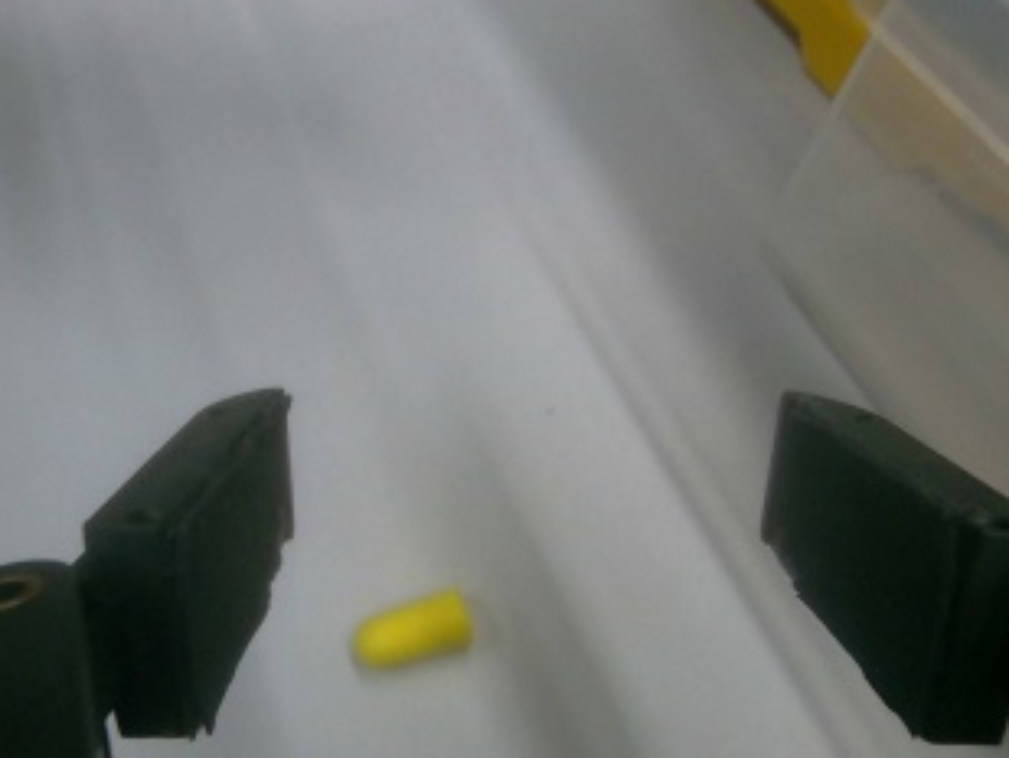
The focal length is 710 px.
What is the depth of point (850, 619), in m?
0.081
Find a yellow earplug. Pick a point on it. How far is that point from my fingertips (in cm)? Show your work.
Where the fingertips would meet: at (518, 423), depth ~ 11.2 cm
Yellow earplug: at (419, 632), depth ~ 14.6 cm
Ahead = object depth - fingertip depth = 14.6 - 11.2 = 3.4 cm
Right of the fingertips ~ -1.8 cm
Down from the fingertips ~ 4.5 cm
Total distance = sqrt(ahead**2 + right**2 + down**2) = sqrt(3.4**2 + (-1.8)**2 + 4.5**2) = 5.9 cm
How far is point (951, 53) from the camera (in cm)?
10.7
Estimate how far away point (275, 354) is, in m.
0.186
